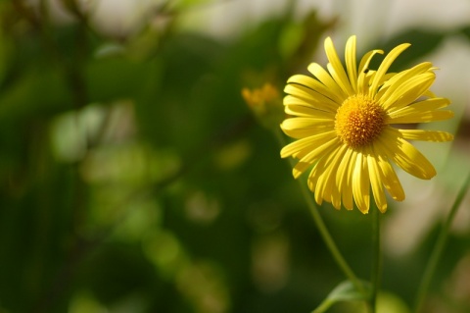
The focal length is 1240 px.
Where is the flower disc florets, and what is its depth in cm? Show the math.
Pixel: (358, 121)
Opposite edges: (346, 143), (371, 99)
Span in the image = √((371 - 346)² + (143 - 99)²) = 51 px
Real span ≈ 1.4 cm
Distance = focal length · real span / span in the image = 1240 · 1.4 / 51 = 34.0 cm
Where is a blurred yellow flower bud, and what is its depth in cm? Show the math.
Pixel: (265, 105)
Opposite edges: (248, 88), (279, 124)
Span in the image = √((279 - 248)² + (124 - 88)²) = 48 px
Real span ≈ 1.5 cm
Distance = focal length · real span / span in the image = 1240 · 1.5 / 48 = 38.8 cm
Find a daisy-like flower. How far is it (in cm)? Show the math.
Pixel: (359, 127)
Opposite edges: (308, 185), (426, 62)
Span in the image = √((426 - 308)² + (185 - 62)²) = 170 px
Real span ≈ 4.6 cm
Distance = focal length · real span / span in the image = 1240 · 4.6 / 170 = 33.6 cm
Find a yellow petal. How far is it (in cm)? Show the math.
Pixel: (421, 117)
Opposite edges: (385, 121), (452, 114)
Span in the image = √((452 - 385)² + (121 - 114)²) = 67 px
Real span ≈ 1.8 cm
Distance = focal length · real span / span in the image = 1240 · 1.8 / 67 = 33.3 cm
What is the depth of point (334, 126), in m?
0.343
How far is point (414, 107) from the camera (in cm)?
32.5
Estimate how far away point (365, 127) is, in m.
0.340
